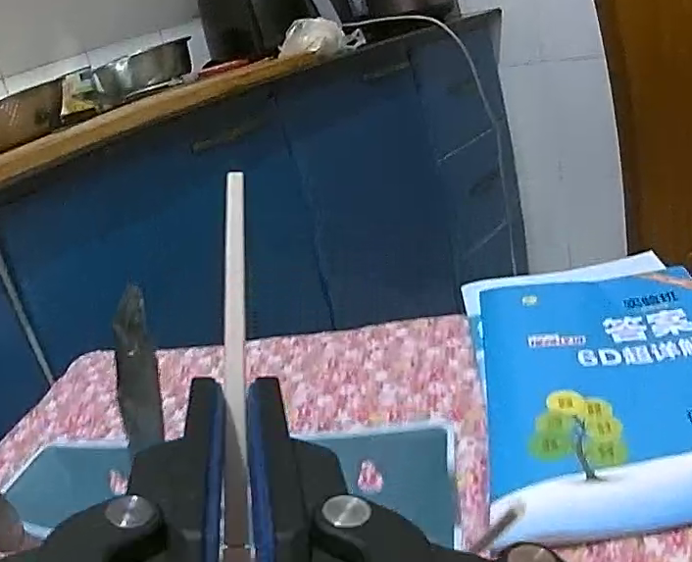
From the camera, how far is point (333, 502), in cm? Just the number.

8.1

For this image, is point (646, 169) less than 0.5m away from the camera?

No

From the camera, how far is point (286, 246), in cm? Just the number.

93.7

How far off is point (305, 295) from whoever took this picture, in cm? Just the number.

98.0

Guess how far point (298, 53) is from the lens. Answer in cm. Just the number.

90.9

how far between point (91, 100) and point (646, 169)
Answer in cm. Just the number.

117.5

